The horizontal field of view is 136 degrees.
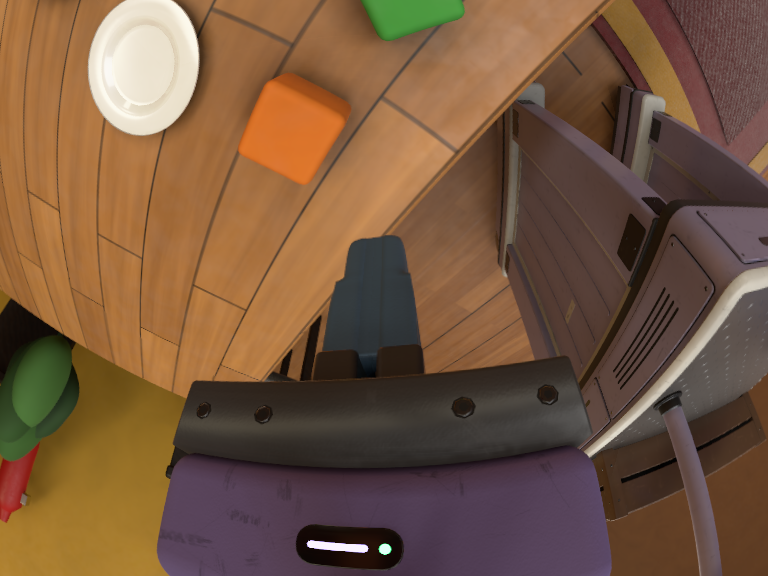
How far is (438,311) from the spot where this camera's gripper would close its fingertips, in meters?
1.519

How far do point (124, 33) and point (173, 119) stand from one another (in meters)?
0.116

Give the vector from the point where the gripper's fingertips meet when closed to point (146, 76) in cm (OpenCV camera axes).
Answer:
(-23.1, -20.0, 7.4)

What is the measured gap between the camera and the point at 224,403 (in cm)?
6.8

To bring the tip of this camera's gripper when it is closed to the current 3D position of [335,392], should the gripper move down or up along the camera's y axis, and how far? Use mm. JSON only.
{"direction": "down", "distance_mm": 28}

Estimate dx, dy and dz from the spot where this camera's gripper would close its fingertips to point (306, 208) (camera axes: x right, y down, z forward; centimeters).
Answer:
(-8.2, -7.9, 19.8)

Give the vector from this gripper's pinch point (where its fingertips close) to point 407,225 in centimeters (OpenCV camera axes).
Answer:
(9.3, -24.2, 113.0)

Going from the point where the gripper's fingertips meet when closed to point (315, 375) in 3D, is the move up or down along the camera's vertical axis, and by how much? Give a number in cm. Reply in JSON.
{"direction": "down", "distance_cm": 2.8}

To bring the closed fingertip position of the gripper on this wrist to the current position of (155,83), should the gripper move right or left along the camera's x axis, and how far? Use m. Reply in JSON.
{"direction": "left", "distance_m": 0.221}

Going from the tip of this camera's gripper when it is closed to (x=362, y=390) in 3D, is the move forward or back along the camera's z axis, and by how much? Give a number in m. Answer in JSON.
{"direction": "back", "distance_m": 0.065}

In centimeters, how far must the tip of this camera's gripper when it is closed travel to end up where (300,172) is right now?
15.3

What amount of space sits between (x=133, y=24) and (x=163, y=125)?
0.116 metres

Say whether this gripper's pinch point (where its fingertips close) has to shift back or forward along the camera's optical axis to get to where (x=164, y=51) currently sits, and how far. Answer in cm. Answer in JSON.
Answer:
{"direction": "forward", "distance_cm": 6.1}

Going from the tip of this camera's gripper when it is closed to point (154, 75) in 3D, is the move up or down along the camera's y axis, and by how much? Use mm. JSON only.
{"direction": "up", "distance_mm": 198}

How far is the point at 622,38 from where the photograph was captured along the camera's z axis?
624mm

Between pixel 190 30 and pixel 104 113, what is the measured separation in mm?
142

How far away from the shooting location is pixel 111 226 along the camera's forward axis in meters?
0.333

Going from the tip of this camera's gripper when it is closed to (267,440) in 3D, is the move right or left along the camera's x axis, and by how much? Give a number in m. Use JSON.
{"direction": "left", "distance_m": 0.024}

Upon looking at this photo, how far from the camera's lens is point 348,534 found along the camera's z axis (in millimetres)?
44

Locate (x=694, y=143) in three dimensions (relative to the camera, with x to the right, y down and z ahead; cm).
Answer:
(84.8, -39.5, 52.4)
